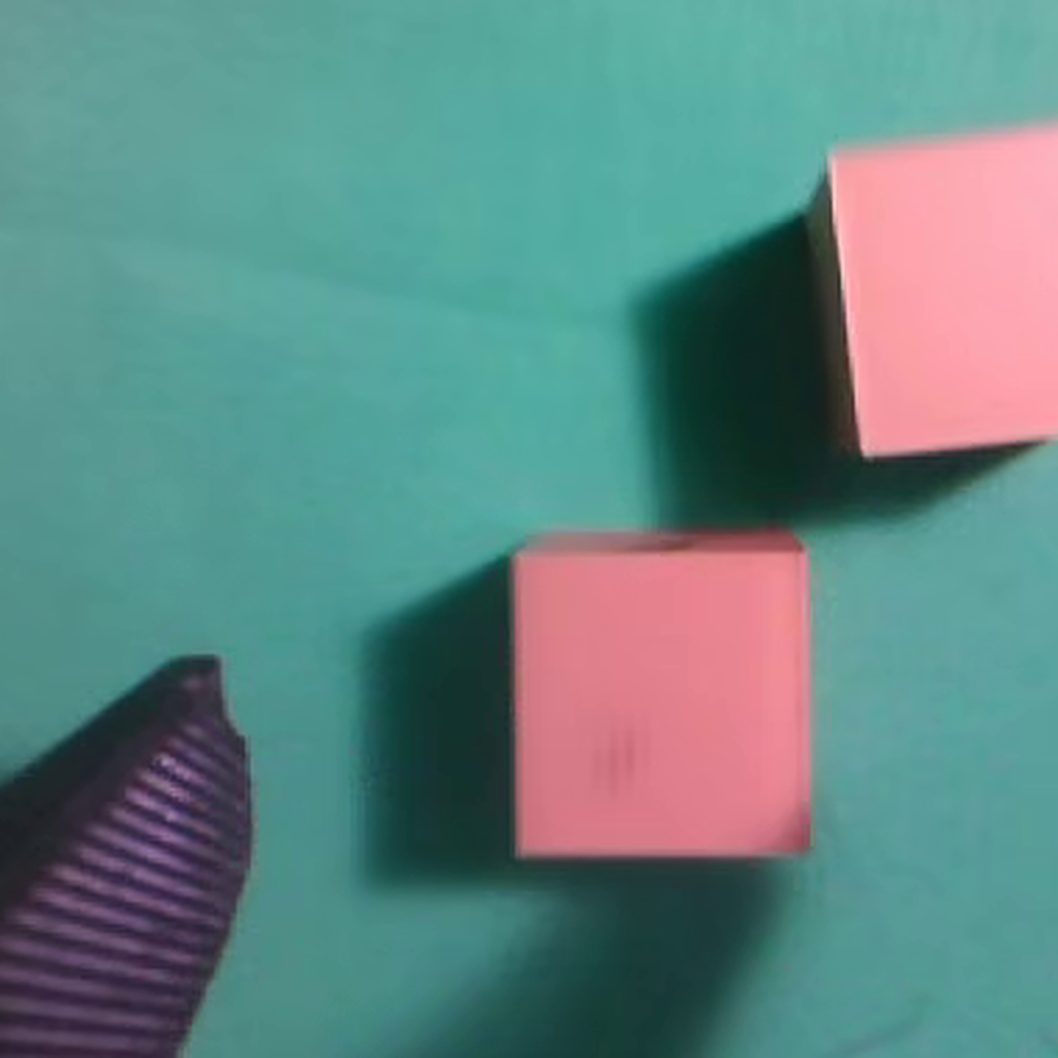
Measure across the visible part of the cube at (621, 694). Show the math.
Actual size ~ 2.9 cm
Edge pixels: (516, 694), (808, 694)
Apparent size = 808 - 516 = 292 px
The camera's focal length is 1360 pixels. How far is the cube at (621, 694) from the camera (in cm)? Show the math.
Distance from the camera = focal length * actual size / apparent size = 1360 * 2.9 / 292 = 13.5 cm
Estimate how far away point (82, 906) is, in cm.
8.0
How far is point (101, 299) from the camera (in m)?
0.169
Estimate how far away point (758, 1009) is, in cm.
16.6
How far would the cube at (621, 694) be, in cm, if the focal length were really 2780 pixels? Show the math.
Distance from the camera = focal length * actual size / apparent size = 2780 * 2.9 / 292 = 27.6 cm
